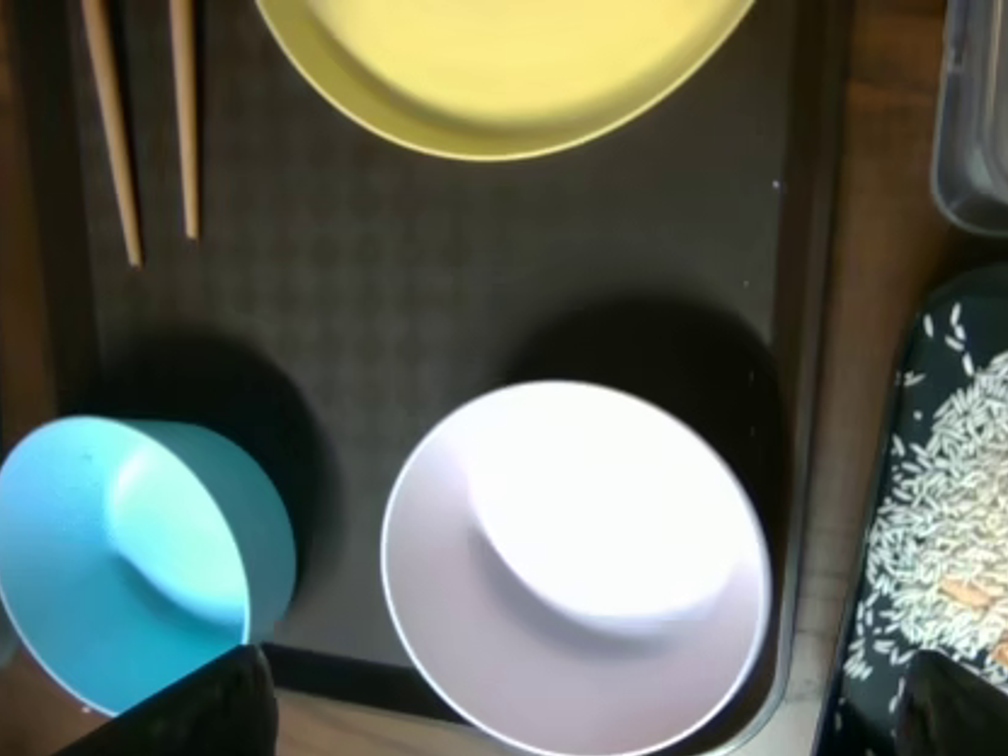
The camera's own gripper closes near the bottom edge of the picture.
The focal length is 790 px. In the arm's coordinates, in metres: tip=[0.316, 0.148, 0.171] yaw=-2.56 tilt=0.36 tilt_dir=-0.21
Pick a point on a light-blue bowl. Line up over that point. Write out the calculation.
Light-blue bowl: pixel (139, 531)
Where the gripper would land: (717, 447)
Error right in the picture ~ -0.245 m
Error up in the picture ~ -0.051 m
Picture right, in the arm's axes = (cos(yaw), sin(yaw)) = (cos(-2.56), sin(-2.56)) = (-0.836, -0.549)
Picture up, in the arm's axes = (-sin(yaw), cos(yaw)) = (0.549, -0.836)
Move = error right * picture right + error up * picture up = -0.245 * (-0.836, -0.549) + (-0.051) * (0.549, -0.836) = (0.177, 0.177) m
Goal = tip + move = (0.316, 0.148) + (0.177, 0.177) = (0.493, 0.325) m
Length of the move = sqrt(0.177**2 + 0.177**2) = 0.250 m
Lined up before the move (within 0.02 m)? 0.250 >= 0.02, so no
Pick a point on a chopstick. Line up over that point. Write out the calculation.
Chopstick: pixel (102, 56)
Where the gripper would land: (717, 447)
Error right in the picture ~ -0.235 m
Error up in the picture ~ 0.140 m
Picture right, in the arm's axes = (cos(yaw), sin(yaw)) = (cos(-2.56), sin(-2.56)) = (-0.836, -0.549)
Picture up, in the arm's axes = (-sin(yaw), cos(yaw)) = (0.549, -0.836)
Move = error right * picture right + error up * picture up = -0.235 * (-0.836, -0.549) + 0.140 * (0.549, -0.836) = (0.273, 0.012) m
Goal = tip + move = (0.316, 0.148) + (0.273, 0.012) = (0.589, 0.160) m
Length of the move = sqrt(0.273**2 + 0.012**2) = 0.273 m
Lined up before the move (within 0.02 m)? 0.273 >= 0.02, so no
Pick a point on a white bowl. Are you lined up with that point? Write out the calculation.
White bowl: pixel (575, 568)
Where the gripper would land: (717, 447)
Error right in the picture ~ -0.048 m
Error up in the picture ~ -0.046 m
Picture right, in the arm's axes = (cos(yaw), sin(yaw)) = (cos(-2.56), sin(-2.56)) = (-0.836, -0.549)
Picture up, in the arm's axes = (-sin(yaw), cos(yaw)) = (0.549, -0.836)
Move = error right * picture right + error up * picture up = -0.048 * (-0.836, -0.549) + (-0.046) * (0.549, -0.836) = (0.015, 0.065) m
Goal = tip + move = (0.316, 0.148) + (0.015, 0.065) = (0.331, 0.213) m
Length of the move = sqrt(0.015**2 + 0.065**2) = 0.067 m
Lined up (within 0.02 m)? 0.067 >= 0.02, so no
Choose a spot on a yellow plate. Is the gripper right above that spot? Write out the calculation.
Yellow plate: pixel (483, 81)
Where the gripper would land: (717, 447)
Error right in the picture ~ -0.080 m
Error up in the picture ~ 0.121 m
Picture right, in the arm's axes = (cos(yaw), sin(yaw)) = (cos(-2.56), sin(-2.56)) = (-0.836, -0.549)
Picture up, in the arm's axes = (-sin(yaw), cos(yaw)) = (0.549, -0.836)
Move = error right * picture right + error up * picture up = -0.080 * (-0.836, -0.549) + 0.121 * (0.549, -0.836) = (0.133, -0.057) m
Goal = tip + move = (0.316, 0.148) + (0.133, -0.057) = (0.449, 0.091) m
Length of the move = sqrt(0.133**2 + (-0.057)**2) = 0.145 m
Lined up (within 0.02 m)? 0.145 >= 0.02, so no
